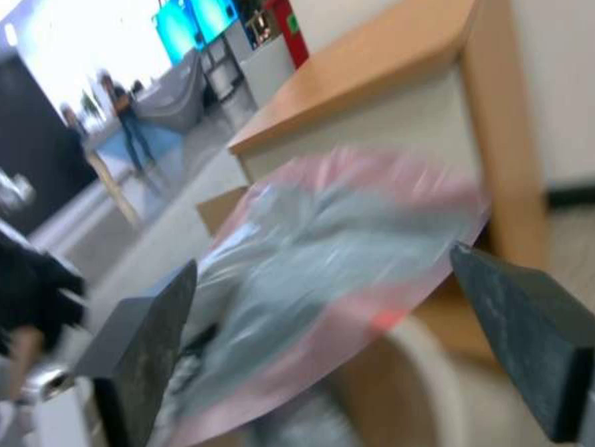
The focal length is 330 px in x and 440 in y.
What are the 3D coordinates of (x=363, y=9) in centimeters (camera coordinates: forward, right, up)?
(70.8, 14.3, 34.9)

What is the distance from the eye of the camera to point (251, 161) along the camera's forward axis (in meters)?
0.582

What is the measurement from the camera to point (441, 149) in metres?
0.413

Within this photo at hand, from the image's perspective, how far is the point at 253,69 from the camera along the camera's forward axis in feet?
3.865

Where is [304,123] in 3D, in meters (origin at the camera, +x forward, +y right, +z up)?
(0.484, 0.010, 0.111)

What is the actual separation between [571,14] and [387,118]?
409 millimetres

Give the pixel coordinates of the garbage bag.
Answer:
[325, 269]

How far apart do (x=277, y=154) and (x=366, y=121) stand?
167mm

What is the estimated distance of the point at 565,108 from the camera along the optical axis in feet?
2.053

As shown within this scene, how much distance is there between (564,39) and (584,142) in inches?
6.77

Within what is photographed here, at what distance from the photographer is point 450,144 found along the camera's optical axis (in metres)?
0.402

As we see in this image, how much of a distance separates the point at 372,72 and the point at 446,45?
0.294 feet

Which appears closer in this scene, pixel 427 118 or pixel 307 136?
pixel 427 118

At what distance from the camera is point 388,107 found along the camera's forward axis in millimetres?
419

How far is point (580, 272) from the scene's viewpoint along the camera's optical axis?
57.3cm

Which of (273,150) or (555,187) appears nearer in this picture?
(273,150)

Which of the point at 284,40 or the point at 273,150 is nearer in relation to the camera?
the point at 273,150

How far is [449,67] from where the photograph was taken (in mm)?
357
